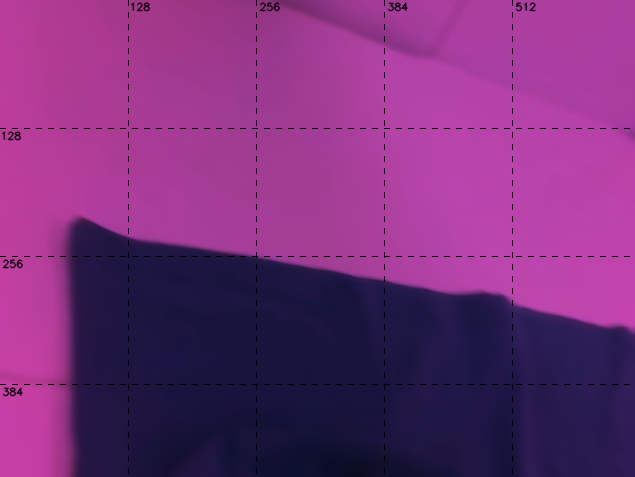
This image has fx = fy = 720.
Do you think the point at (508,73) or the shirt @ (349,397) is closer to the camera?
shirt @ (349,397)

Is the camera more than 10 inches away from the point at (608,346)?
yep

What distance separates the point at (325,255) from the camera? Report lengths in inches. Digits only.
18.7

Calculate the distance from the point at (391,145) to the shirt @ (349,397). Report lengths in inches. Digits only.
12.5

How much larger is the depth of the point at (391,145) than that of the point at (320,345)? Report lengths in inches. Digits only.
9.7

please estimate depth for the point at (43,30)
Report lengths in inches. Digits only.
20.9

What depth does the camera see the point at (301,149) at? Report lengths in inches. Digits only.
22.5

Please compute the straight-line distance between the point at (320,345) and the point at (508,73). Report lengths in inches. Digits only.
26.3

